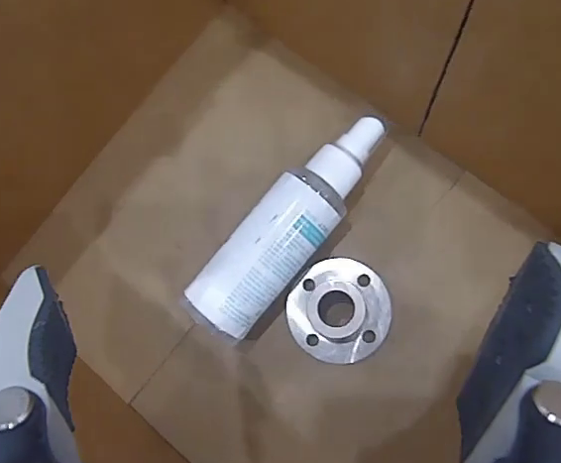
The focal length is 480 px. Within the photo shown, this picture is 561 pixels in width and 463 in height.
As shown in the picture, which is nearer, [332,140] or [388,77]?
[388,77]

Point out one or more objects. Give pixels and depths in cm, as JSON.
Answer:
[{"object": "spray bottle", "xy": [273, 235], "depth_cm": 23.4}, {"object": "round metal flange", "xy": [341, 308], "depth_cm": 25.9}]

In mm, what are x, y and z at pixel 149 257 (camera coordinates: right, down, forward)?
(-79, 16, 281)

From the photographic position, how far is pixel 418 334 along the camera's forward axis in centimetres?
25.3

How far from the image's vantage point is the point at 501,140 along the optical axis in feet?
0.690

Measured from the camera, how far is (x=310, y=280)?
10.22 inches

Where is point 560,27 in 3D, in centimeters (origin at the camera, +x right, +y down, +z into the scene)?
(8.1, -6.0, 13.8)

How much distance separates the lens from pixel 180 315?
0.271 metres

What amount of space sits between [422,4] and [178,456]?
245 mm

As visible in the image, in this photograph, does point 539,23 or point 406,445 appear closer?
point 539,23

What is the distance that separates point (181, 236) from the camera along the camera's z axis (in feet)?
0.918

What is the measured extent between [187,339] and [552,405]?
22.2cm

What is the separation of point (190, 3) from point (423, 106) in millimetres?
141

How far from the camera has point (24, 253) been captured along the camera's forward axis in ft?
0.937

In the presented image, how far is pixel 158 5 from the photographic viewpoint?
0.823 ft

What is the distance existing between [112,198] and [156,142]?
0.141 feet

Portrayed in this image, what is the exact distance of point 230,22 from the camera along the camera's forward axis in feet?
0.966
